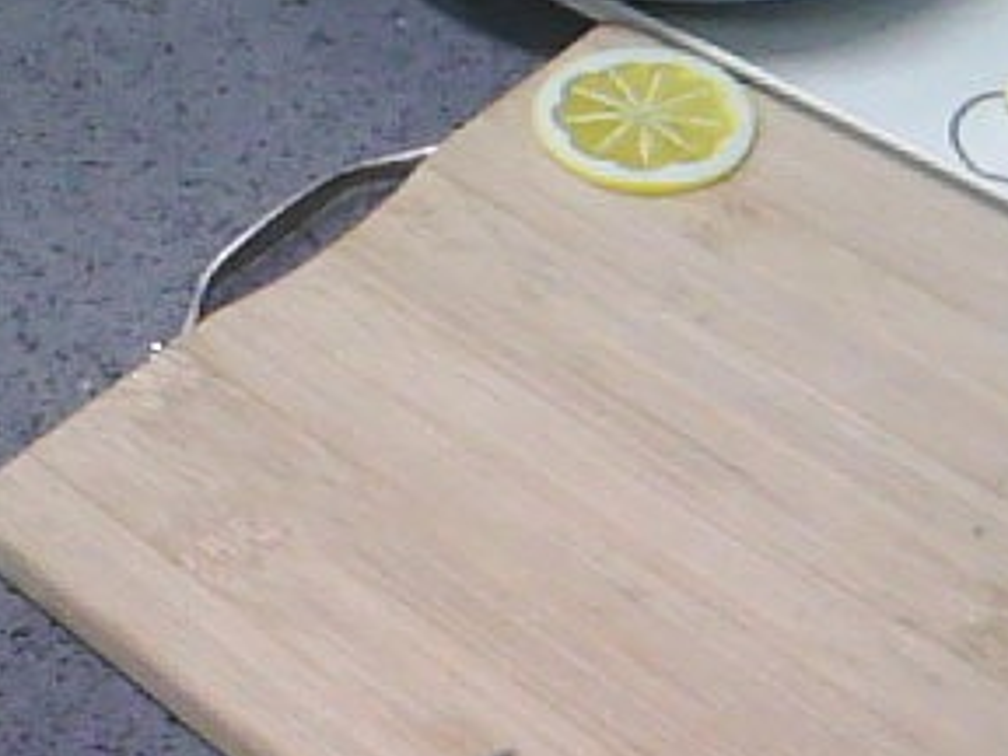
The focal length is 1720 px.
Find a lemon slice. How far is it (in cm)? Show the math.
Position in the image: (642, 117)
Edge pixels: (533, 120), (754, 120)
Span in pixels = 754 - 533 = 221 px
Real span ≈ 5.8 cm
Distance from the camera = focal length × real span / span in pixels = 1720 × 5.8 / 221 = 45.1 cm
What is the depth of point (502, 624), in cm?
35.4
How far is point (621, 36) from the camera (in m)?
0.482
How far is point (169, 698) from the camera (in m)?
0.351
